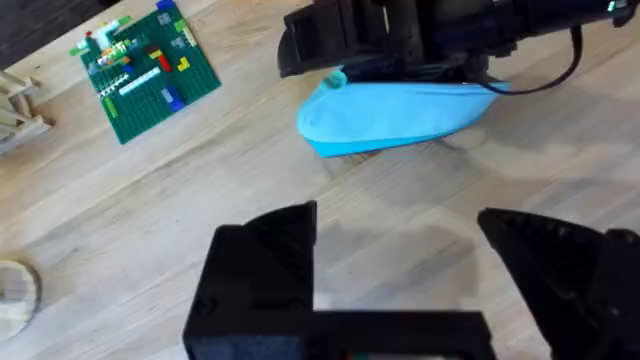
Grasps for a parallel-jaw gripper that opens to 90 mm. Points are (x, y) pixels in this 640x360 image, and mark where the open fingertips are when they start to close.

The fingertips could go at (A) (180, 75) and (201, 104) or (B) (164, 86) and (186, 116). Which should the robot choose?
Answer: B

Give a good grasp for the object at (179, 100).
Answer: [[174, 124], [179, 77]]

